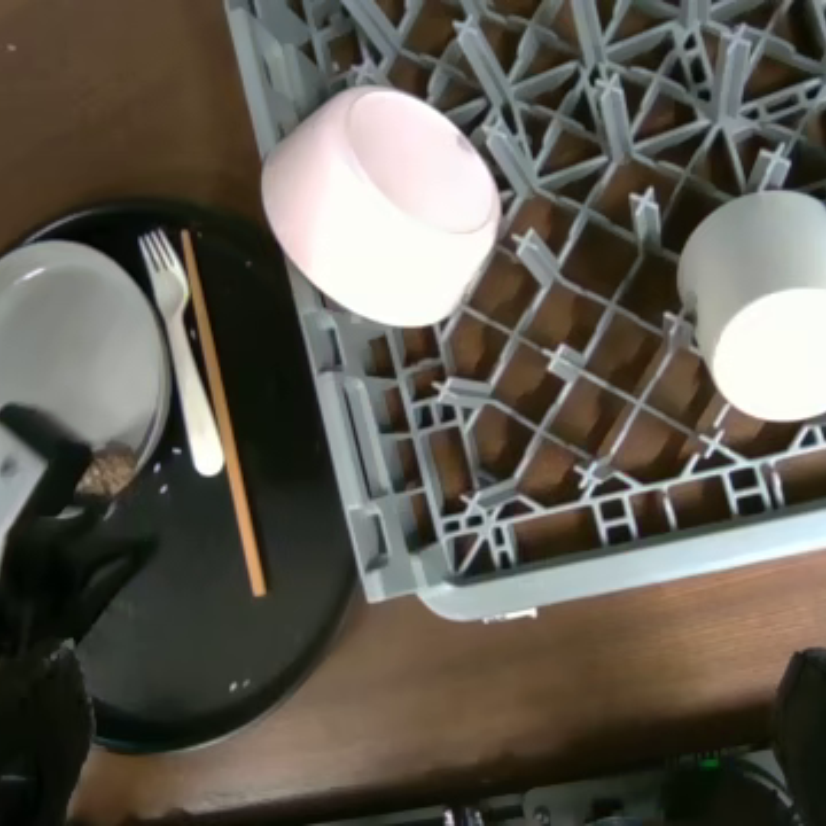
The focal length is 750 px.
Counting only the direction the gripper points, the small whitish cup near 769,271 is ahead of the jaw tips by 0.206 m.
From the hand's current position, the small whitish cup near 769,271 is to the right.
